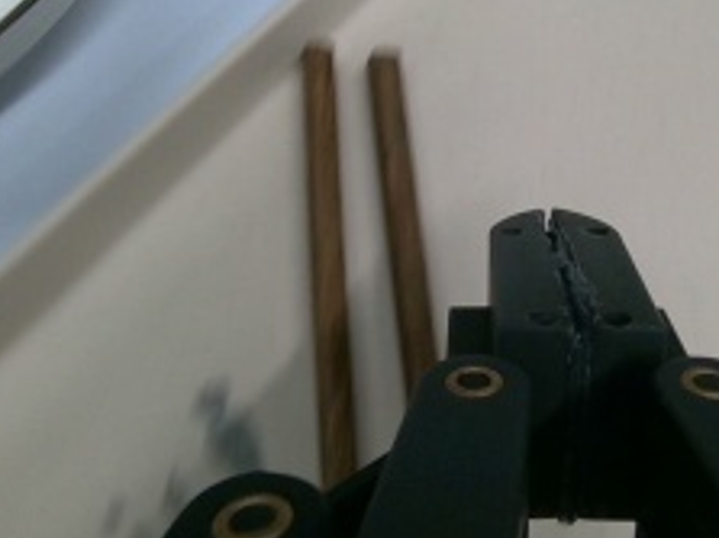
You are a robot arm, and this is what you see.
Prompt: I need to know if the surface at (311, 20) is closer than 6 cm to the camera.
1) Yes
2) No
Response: 2) No

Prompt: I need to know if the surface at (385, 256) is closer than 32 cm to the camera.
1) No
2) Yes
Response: 2) Yes

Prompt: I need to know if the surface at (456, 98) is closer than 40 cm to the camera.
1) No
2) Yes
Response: 2) Yes

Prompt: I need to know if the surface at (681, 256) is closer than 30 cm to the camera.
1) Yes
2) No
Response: 1) Yes

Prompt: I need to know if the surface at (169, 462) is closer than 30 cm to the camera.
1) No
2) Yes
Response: 2) Yes

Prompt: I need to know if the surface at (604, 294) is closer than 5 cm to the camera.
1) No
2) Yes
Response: 1) No

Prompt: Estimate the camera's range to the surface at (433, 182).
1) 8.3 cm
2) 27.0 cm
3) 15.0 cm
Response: 3) 15.0 cm

